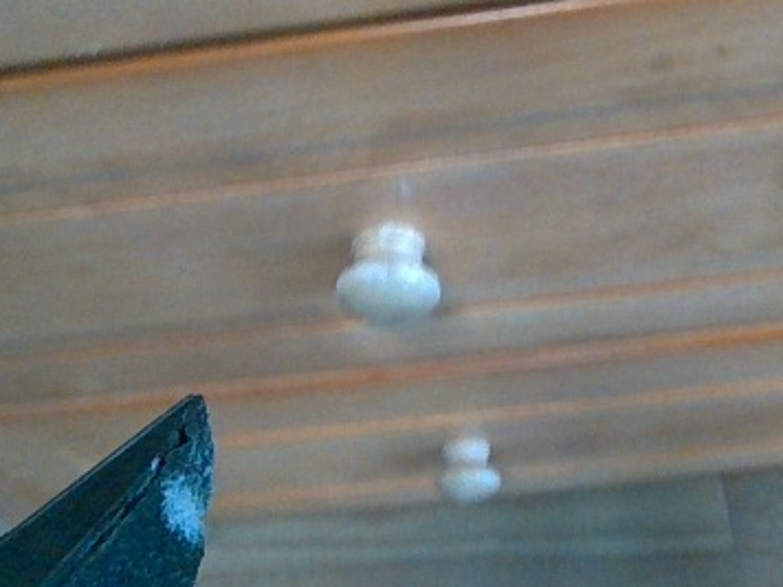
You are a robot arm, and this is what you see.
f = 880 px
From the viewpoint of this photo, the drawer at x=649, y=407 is 321 mm away.
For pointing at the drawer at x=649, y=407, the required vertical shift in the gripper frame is down.
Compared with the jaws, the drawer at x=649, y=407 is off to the right.
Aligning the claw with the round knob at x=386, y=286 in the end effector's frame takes 30 mm left and 47 mm down.
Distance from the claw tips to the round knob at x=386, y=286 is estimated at 110 mm.
